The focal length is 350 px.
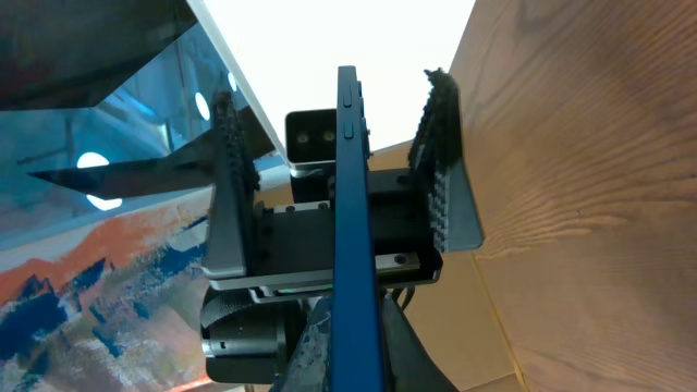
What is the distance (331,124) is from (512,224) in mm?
482

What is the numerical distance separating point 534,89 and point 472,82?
16.5 cm

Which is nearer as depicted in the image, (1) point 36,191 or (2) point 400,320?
(2) point 400,320

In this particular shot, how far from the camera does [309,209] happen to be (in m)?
0.191

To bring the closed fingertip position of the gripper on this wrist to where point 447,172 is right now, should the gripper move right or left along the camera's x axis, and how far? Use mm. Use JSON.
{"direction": "right", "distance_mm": 44}

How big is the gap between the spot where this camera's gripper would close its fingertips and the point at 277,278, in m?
0.075

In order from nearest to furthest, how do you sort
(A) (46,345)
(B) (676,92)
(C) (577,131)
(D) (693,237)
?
(B) (676,92), (D) (693,237), (C) (577,131), (A) (46,345)

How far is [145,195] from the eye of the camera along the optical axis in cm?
88.5

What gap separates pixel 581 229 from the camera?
431 millimetres

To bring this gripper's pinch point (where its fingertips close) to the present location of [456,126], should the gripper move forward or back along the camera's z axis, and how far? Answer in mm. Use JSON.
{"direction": "forward", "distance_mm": 50}

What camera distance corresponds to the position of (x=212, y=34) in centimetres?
42.7

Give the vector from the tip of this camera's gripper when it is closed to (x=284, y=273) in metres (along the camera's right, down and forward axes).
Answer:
(-0.028, 0.002, 0.068)

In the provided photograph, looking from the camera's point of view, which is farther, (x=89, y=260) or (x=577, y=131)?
(x=89, y=260)

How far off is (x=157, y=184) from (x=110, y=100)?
0.340 m

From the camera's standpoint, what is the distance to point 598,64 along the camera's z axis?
1.096 ft

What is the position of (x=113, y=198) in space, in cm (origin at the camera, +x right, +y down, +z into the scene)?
(-55.9, 1.1, 84.7)

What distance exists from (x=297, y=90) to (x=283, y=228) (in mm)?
446

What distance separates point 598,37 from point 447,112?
0.947 feet

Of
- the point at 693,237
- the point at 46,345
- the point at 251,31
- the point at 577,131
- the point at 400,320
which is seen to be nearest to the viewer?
the point at 400,320

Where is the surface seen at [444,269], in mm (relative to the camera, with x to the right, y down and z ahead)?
(240, 181, 850)

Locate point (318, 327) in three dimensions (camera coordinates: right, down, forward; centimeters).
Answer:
(-0.6, 2.9, 7.6)

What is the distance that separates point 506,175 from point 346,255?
55.7 cm

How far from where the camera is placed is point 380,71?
1.958 ft

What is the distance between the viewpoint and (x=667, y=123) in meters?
0.288

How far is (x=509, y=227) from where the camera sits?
24.34 inches

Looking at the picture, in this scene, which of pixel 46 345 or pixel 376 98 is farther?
pixel 46 345

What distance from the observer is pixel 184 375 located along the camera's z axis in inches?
30.73
